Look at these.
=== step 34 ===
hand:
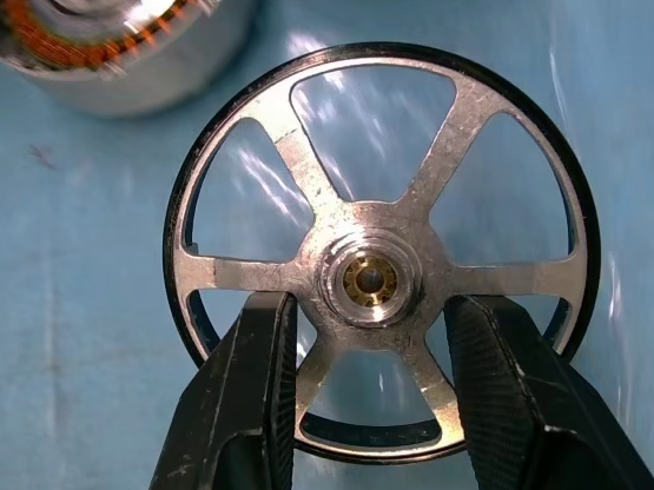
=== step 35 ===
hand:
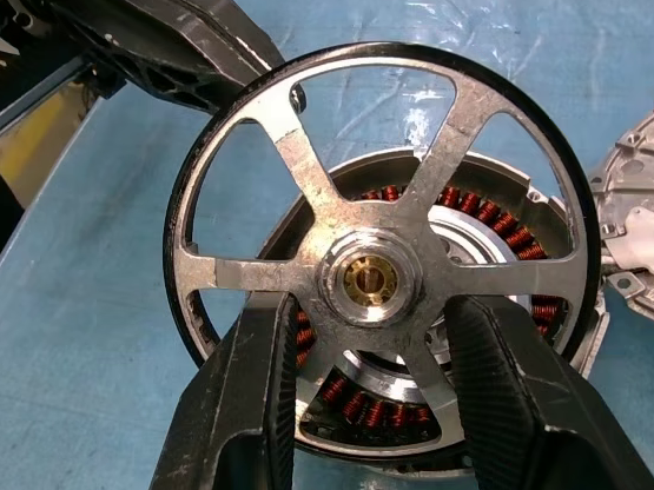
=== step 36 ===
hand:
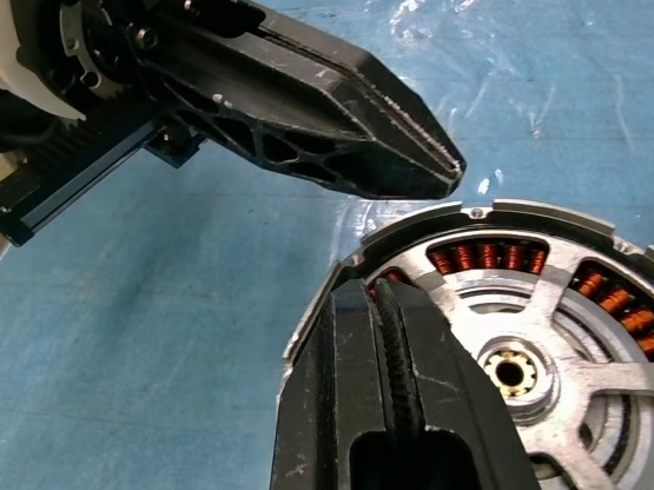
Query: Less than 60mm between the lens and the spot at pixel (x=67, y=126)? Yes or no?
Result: no
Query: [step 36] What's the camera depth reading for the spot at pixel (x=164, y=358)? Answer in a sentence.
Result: The camera is 144mm from the spot at pixel (x=164, y=358).
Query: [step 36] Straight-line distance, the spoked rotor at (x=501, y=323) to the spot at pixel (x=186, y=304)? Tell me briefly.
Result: Roughly 100mm.
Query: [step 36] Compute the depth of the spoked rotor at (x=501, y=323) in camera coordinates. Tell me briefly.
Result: Roughly 104mm.
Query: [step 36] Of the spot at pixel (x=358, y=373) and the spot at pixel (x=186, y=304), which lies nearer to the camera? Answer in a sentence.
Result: The spot at pixel (x=358, y=373) is nearer the lens.
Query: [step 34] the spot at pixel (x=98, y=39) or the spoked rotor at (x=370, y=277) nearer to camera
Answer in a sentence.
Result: The spoked rotor at (x=370, y=277) is closest.
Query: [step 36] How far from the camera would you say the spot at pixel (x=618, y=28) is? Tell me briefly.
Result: About 220mm.
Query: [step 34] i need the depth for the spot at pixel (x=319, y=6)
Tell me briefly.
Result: Approximately 157mm.
